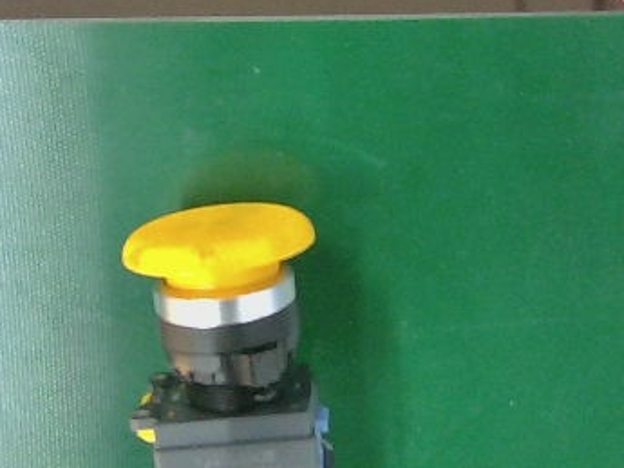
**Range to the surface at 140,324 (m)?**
0.194

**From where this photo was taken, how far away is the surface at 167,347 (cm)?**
17.2

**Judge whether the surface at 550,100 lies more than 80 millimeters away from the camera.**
yep

